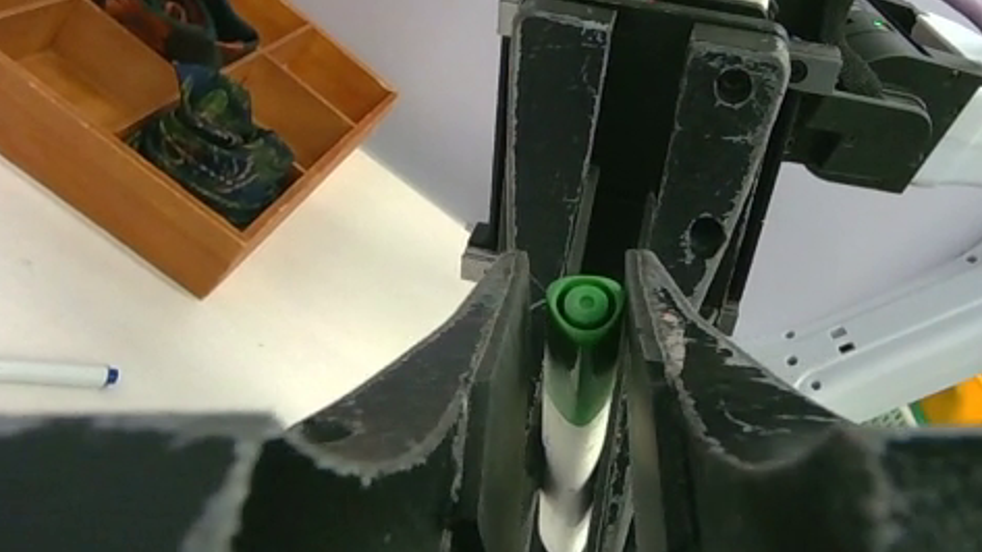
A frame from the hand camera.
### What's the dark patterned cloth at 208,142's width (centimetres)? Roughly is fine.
approx. 7 cm

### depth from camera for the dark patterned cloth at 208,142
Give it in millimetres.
approx. 437 mm

